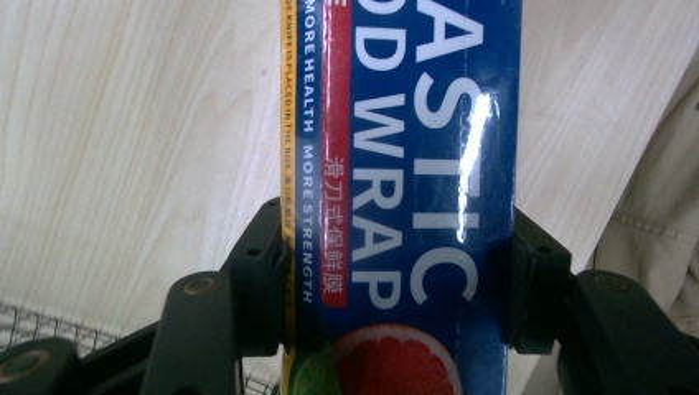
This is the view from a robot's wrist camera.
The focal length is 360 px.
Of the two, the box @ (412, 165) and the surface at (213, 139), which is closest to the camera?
box @ (412, 165)

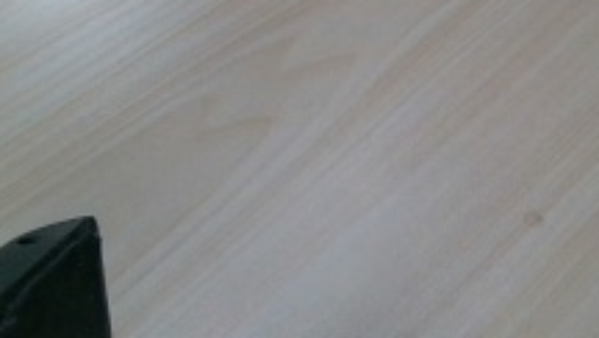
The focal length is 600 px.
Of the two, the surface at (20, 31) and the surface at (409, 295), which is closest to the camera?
surface at (409, 295)

